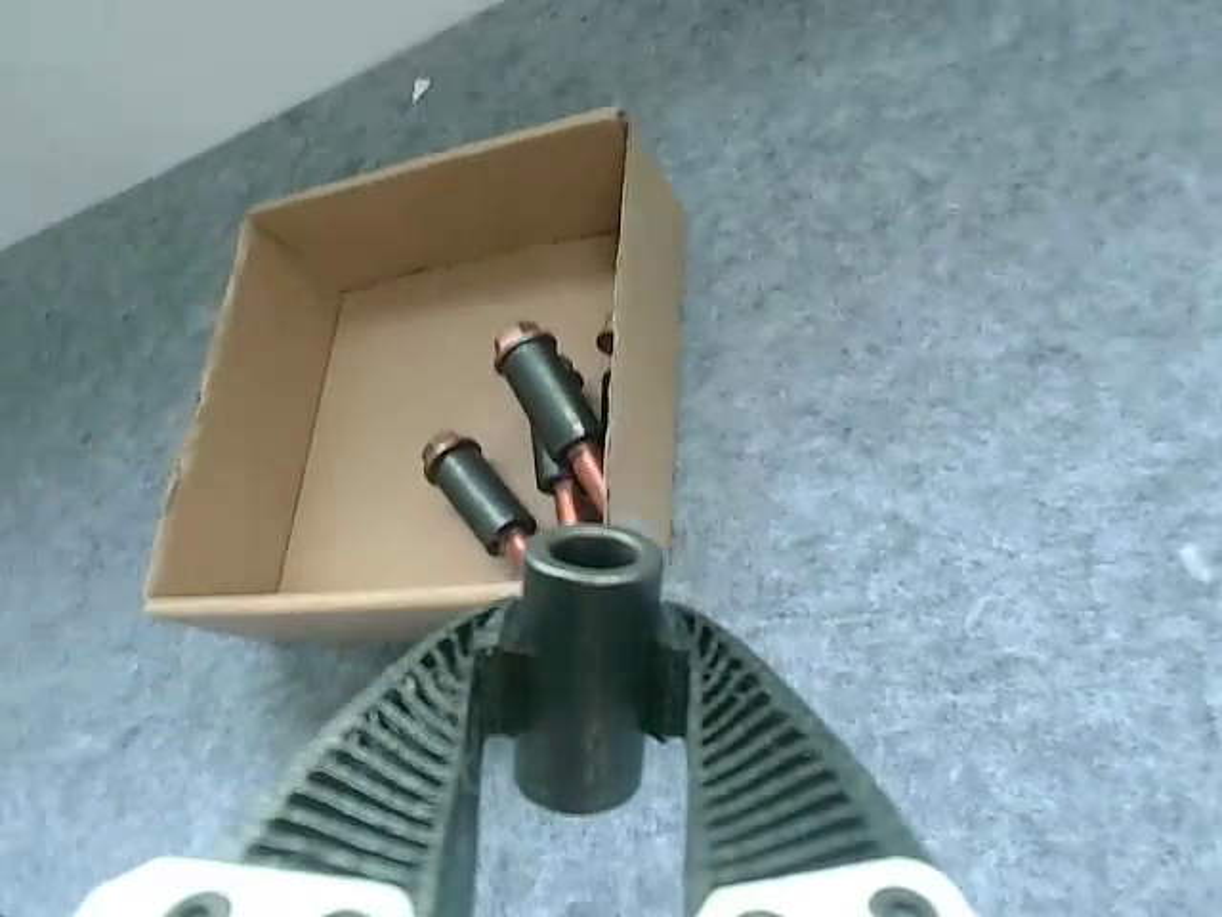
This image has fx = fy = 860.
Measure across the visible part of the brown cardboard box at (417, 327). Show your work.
Real size ≈ 15.3 cm
Edges: (407, 636), (424, 158)
Size in pixels = √((424 - 407)² + (636 - 158)²) = 478 px
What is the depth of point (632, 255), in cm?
24.5
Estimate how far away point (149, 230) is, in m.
0.439
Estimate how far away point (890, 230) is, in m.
0.263
